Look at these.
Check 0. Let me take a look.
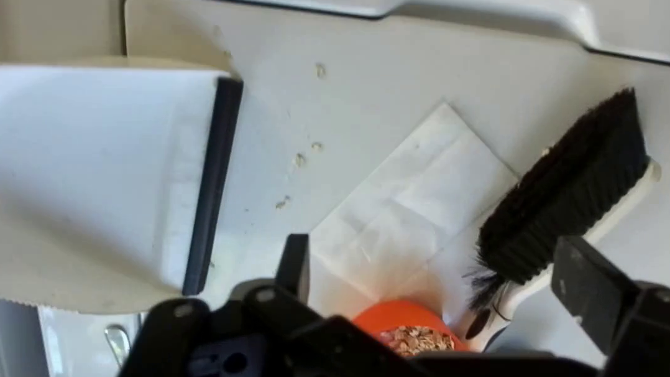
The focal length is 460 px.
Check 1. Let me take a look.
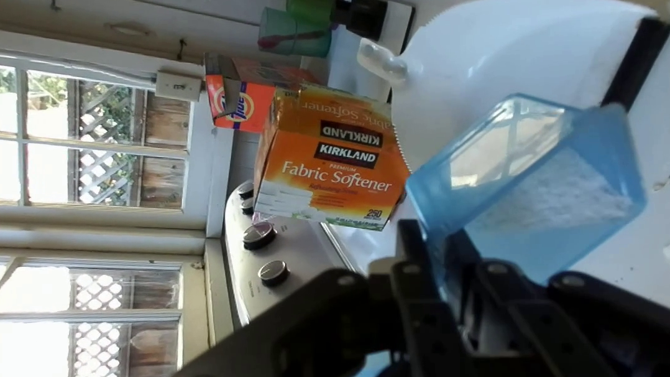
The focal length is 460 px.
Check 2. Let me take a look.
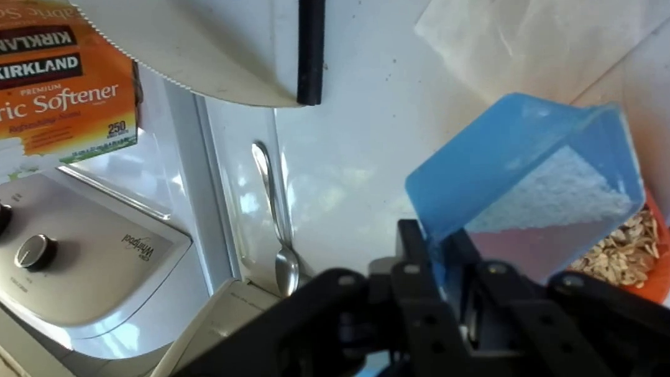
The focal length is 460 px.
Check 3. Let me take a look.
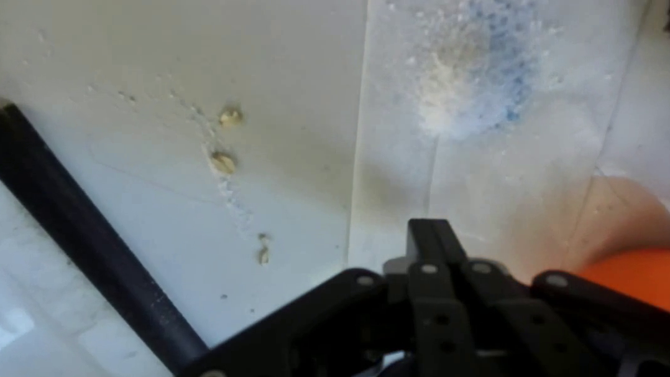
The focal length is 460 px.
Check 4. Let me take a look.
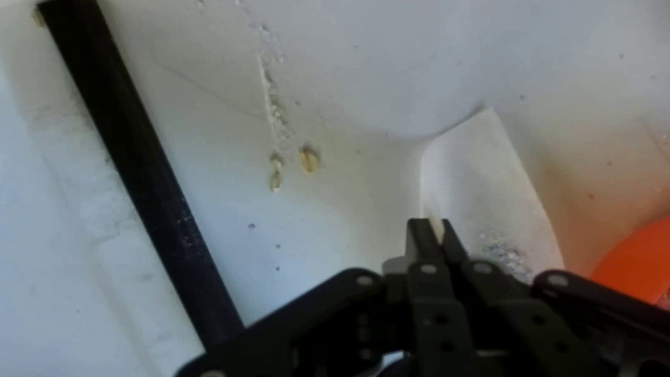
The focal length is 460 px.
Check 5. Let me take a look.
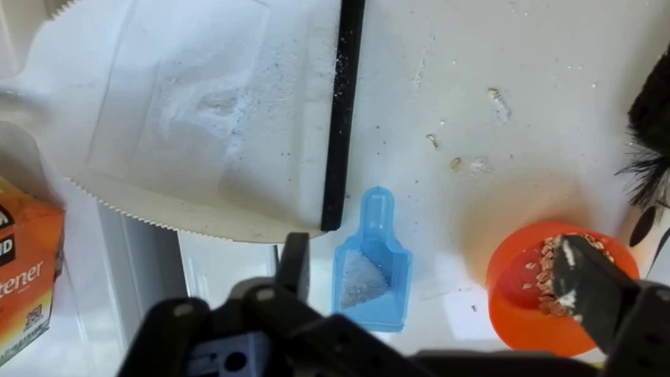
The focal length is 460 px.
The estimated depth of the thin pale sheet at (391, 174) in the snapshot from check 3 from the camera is 7.0 inches.
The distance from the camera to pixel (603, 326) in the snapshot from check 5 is 5.0 inches.
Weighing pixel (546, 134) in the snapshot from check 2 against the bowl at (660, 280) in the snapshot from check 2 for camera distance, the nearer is pixel (546, 134) in the snapshot from check 2.
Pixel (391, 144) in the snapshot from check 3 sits 6.8 inches from the camera.
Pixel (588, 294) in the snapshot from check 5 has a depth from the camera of 5.3 inches.
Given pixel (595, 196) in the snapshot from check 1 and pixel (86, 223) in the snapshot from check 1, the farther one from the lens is pixel (86, 223) in the snapshot from check 1.
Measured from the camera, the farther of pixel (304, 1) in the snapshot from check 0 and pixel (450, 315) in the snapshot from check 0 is pixel (450, 315) in the snapshot from check 0.
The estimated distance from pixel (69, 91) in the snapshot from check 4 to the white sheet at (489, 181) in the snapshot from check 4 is 6.5 inches.
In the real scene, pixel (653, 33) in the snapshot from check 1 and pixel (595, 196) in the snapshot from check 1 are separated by 8.2 inches, point to point.
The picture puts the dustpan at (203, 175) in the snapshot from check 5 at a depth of 14.8 inches.
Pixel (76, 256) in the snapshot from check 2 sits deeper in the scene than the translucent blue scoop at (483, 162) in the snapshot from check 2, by 17.3 inches.
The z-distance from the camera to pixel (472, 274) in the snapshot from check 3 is 4.9 inches.
